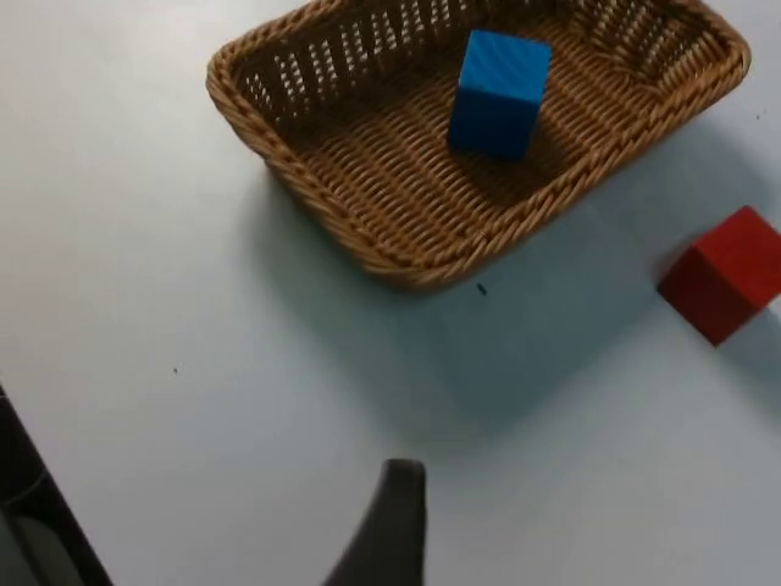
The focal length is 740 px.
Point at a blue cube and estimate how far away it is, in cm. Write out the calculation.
Pixel: (499, 76)
Opposite edges: (458, 86), (541, 104)
Span in the image = √((541 - 458)² + (104 - 86)²) = 85 px
True span ≈ 4.9 cm
Depth = focal length · true span / span in the image = 740 · 4.9 / 85 = 42.7 cm
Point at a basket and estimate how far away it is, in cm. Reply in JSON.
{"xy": [355, 233], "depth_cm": 37.3}
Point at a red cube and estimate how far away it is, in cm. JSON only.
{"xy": [726, 292], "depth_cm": 40.6}
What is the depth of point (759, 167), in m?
0.51
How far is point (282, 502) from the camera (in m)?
0.38
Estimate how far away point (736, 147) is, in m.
0.52
